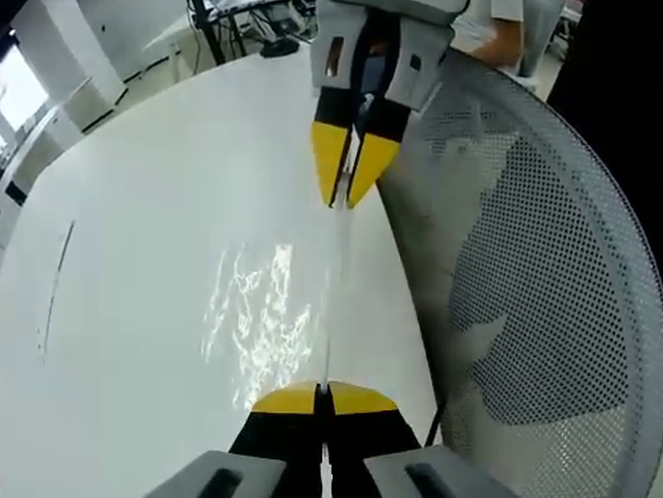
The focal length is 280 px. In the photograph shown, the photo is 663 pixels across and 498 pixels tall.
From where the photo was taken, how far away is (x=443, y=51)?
0.130 meters

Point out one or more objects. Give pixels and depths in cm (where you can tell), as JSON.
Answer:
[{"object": "clear plastic zip bag", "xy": [285, 318]}, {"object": "grey mesh chair", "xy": [550, 304]}, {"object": "white table", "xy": [139, 278], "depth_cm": 30.3}]

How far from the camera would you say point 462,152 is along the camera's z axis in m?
0.230

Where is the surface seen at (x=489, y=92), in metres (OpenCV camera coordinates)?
(0.135, -0.131, 0.182)

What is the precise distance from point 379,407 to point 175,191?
402mm

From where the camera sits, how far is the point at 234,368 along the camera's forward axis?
0.778 ft

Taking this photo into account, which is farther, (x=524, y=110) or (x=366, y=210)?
(x=366, y=210)

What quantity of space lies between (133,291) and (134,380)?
11.7 centimetres

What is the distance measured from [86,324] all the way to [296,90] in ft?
1.709

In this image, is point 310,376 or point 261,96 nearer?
point 310,376

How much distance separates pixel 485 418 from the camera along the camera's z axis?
178mm

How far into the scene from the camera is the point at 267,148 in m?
0.379

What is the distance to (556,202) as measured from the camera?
0.152 meters

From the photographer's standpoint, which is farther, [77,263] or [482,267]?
[77,263]

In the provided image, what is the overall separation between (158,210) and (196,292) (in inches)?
6.65

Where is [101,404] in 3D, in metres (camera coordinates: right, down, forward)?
(-0.287, 0.197, 0.222)

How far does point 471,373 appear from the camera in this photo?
20.3 cm

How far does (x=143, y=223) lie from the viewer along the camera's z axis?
1.146 feet
